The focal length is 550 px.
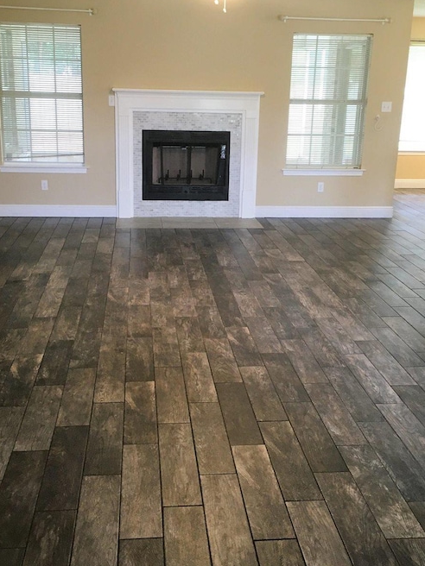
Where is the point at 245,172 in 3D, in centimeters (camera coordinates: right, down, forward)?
(40, -133, 659)

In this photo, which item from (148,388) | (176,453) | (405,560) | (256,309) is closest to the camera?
(405,560)

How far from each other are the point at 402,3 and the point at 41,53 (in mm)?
4129

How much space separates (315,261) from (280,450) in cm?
294

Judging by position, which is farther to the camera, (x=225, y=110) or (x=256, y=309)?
(x=225, y=110)

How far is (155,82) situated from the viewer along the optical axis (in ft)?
20.2

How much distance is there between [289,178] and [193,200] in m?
1.22

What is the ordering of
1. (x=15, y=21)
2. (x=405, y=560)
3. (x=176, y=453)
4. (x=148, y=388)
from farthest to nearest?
(x=15, y=21) > (x=148, y=388) > (x=176, y=453) > (x=405, y=560)

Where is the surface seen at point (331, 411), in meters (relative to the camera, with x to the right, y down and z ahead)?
(0.57, 0.61, 2.68)

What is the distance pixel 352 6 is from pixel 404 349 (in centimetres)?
452

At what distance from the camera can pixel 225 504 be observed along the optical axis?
2061mm

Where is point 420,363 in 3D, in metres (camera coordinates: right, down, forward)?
(1.18, 0.46, 3.18)

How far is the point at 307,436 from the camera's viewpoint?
2484 mm

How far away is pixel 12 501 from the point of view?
6.68 ft

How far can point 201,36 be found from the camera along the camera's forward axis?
6.08m

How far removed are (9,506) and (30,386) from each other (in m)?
0.86

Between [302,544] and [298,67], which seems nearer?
[302,544]

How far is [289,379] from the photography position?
9.77 feet

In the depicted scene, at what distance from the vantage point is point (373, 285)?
4501mm

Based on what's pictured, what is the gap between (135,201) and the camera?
21.5 feet

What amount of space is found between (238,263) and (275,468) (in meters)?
2.84

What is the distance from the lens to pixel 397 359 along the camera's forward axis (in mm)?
3229

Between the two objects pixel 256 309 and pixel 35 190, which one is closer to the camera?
pixel 256 309
